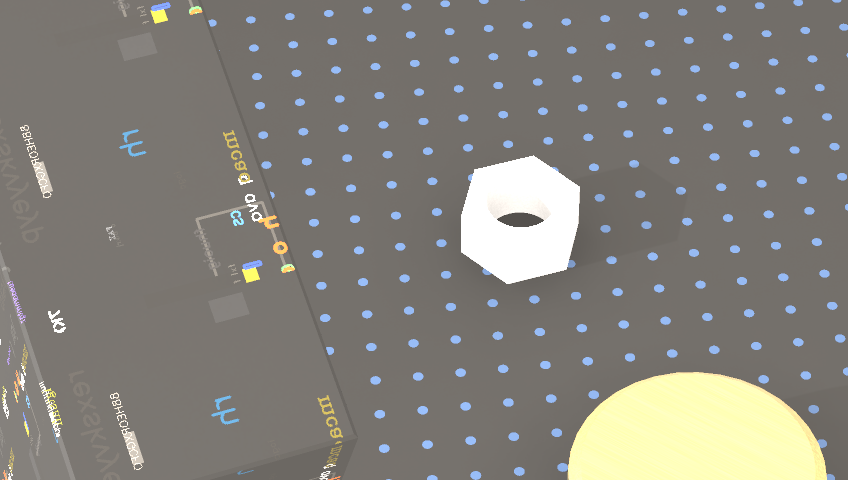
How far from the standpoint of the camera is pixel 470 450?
1.171 metres

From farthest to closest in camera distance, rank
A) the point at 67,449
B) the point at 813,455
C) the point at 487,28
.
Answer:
1. the point at 487,28
2. the point at 813,455
3. the point at 67,449

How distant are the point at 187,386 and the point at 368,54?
61.6 centimetres

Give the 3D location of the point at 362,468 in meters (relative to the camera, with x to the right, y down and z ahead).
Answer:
(-0.021, 0.078, 1.166)

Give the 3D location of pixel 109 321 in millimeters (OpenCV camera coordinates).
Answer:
(-63, 16, 687)

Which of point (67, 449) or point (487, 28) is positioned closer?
point (67, 449)

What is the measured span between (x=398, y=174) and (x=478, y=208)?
4.9 centimetres

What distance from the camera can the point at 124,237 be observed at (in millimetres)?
695

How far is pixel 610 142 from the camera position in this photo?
4.142 ft

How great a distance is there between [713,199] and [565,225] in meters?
0.066

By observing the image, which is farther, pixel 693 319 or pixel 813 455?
pixel 693 319

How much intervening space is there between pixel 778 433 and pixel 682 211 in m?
0.134

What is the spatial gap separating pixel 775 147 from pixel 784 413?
0.507 ft

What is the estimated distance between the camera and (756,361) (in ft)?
3.922

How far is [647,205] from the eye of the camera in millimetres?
1242

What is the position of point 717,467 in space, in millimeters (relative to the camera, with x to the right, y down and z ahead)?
(96, 75, 1122)

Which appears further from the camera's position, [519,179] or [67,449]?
[519,179]

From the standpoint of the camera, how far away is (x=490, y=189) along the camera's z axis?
4.007 feet

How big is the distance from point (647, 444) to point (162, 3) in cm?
44.6

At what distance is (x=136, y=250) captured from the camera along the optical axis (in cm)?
69.5

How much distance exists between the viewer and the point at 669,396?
1.141 m

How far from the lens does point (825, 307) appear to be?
1.211 meters

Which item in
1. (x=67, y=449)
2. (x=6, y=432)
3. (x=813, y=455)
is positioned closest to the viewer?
(x=67, y=449)
